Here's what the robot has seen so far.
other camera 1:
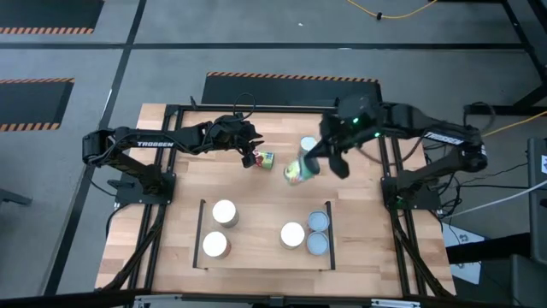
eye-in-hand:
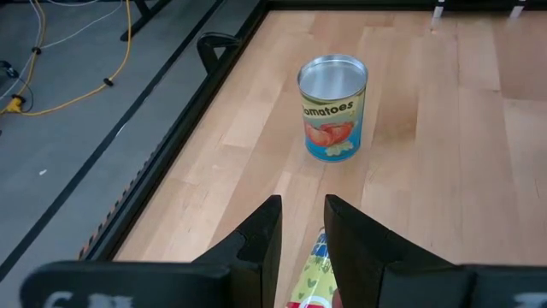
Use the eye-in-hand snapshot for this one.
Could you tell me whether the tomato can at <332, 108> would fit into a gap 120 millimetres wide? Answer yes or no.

yes

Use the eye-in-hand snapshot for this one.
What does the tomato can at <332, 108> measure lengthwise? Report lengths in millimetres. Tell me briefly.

The length of the tomato can at <332, 108> is about 118 millimetres.

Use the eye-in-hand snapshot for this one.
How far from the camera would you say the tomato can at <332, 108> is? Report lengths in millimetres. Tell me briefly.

Looking through the camera, the tomato can at <332, 108> is about 260 millimetres away.

